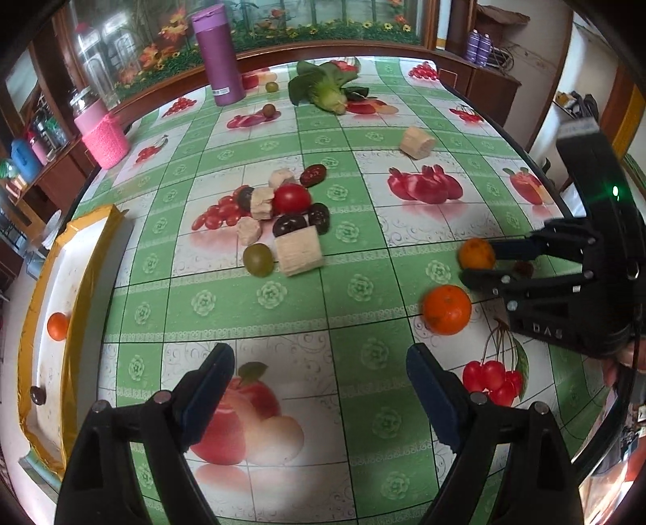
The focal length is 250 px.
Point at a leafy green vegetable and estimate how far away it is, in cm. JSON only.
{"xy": [323, 87], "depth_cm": 29.1}
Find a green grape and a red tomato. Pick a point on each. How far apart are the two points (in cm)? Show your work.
Green grape: pixel (258, 259), depth ≈ 17.9 cm
Red tomato: pixel (291, 198), depth ≈ 19.8 cm
Offset across the image ≈ 5.7 cm
Depth offset = 19.8 - 17.9 = 1.9 cm
Distance = √(offset across the image² + depth offset²) = √(5.7² + 1.9²) = 6.0 cm
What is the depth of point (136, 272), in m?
0.203
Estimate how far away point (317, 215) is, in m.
0.198
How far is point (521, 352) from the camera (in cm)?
14.7
